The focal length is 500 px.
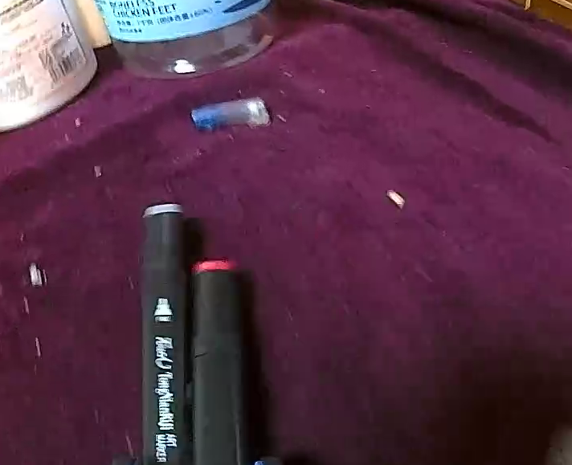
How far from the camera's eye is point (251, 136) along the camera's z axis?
223mm

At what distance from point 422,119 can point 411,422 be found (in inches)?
5.67

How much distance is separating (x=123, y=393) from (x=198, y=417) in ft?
0.118

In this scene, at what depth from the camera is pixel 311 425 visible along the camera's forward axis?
0.448 feet

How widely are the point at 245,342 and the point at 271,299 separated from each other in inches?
0.72

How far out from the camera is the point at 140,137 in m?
0.230

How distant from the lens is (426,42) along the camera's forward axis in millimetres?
260

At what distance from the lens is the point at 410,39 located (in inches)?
10.33

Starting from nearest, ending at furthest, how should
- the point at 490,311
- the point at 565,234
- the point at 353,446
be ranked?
the point at 353,446 → the point at 490,311 → the point at 565,234

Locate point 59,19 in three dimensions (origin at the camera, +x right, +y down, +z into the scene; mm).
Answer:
(-111, -120, 227)

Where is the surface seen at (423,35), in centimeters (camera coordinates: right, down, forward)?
(8.2, -11.6, 26.3)

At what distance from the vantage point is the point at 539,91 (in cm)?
24.0

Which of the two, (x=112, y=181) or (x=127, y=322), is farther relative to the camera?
(x=112, y=181)

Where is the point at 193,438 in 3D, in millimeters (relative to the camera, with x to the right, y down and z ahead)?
(-24, 55, 122)

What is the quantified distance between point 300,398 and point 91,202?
126 mm

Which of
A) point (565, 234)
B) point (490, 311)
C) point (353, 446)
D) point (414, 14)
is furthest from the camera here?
point (414, 14)

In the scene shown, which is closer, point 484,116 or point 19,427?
point 19,427

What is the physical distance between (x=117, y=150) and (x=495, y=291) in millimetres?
175

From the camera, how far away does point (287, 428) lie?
13.6cm

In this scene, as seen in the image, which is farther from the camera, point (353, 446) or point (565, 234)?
point (565, 234)

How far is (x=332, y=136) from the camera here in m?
0.219

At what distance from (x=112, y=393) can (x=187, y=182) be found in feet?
0.315

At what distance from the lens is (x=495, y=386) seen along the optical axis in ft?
0.464
